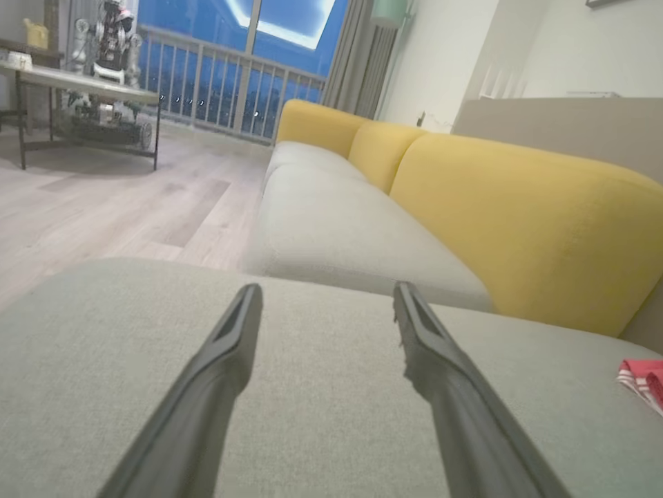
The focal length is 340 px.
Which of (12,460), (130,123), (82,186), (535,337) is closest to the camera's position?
(12,460)

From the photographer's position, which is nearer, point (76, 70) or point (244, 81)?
point (76, 70)

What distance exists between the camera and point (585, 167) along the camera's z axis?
2.438 feet

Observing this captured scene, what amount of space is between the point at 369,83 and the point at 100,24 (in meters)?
2.390

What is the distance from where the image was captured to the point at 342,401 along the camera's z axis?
0.289 m

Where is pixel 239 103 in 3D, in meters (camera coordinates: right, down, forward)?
(-0.991, -1.574, 3.690)

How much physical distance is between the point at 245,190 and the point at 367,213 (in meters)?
1.482

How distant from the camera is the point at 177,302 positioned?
37.0cm

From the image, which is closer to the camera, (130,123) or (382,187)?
(382,187)

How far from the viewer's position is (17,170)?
5.129 ft

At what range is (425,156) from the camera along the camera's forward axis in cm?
145.8

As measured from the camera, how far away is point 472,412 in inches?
2.46

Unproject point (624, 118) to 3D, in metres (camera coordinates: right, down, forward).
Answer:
(0.819, -0.365, 0.941)

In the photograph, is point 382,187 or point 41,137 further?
point 41,137

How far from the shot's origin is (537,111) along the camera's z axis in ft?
4.257

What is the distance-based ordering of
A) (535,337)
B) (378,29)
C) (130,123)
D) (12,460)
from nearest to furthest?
(12,460), (535,337), (130,123), (378,29)

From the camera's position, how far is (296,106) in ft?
9.082

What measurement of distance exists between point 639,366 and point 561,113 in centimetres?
103.1

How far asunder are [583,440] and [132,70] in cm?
313.8

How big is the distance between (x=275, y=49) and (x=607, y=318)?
3794 millimetres

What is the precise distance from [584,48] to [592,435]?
5.814ft

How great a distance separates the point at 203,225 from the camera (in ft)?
5.117

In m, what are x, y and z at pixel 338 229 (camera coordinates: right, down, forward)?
(0.015, -0.045, 0.806)
